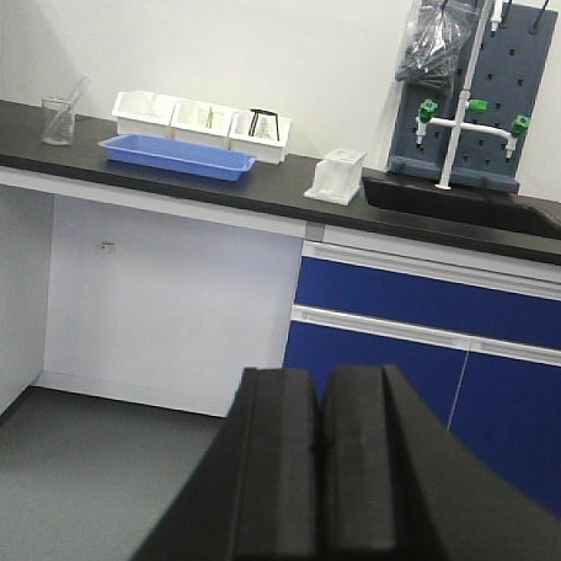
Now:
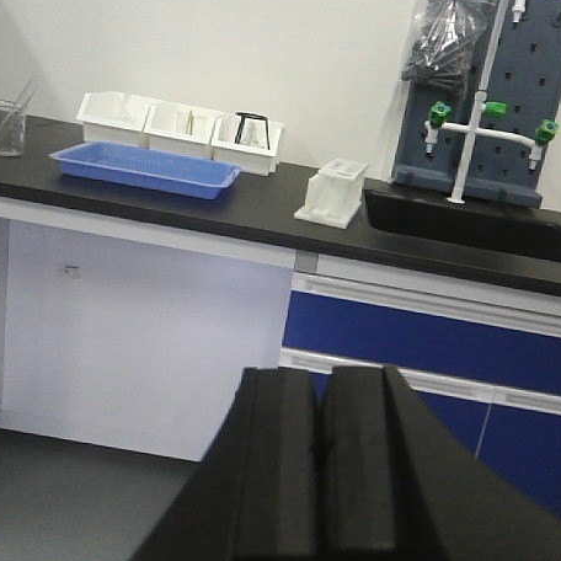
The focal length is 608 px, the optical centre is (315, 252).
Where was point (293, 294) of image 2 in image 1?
[303, 259]
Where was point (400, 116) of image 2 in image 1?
[394, 112]
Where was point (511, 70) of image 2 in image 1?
[492, 72]
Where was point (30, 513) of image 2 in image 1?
[73, 456]
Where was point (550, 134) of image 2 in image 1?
[523, 127]
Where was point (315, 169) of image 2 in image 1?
[319, 159]
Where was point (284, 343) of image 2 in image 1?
[296, 301]
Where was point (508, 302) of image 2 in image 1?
[483, 264]
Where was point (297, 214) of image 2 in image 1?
[306, 194]
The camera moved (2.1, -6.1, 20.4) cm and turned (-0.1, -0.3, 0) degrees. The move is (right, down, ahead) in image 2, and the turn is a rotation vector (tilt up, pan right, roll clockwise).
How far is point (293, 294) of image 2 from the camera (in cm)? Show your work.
In image 1: (303, 259)
Lens distortion: small
Corrected for the turn = (303, 259) rotated by (0.1, 0.3, 0) degrees = (306, 258)
Disparity in y = 258 - 294 = -36 px
Pixels from centre = 258 - 252 = 6 px
Depth = (focal length * move down - pixels from centre * move ahead) / disparity = (608 * (-6.1) - 6 * 20.4) / (-36) = (-3708.8 - 122.4) / (-36) = -3831.2 / (-36) = 106.4 cm
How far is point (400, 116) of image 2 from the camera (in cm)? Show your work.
In image 1: (394, 112)
Lens distortion: small
Corrected for the turn = (394, 112) rotated by (0.1, 0.3, 0) degrees = (397, 111)
Disparity in y = 111 - 116 = -5 px, too small to triangulate
Estimated depth ~ 164.7 cm
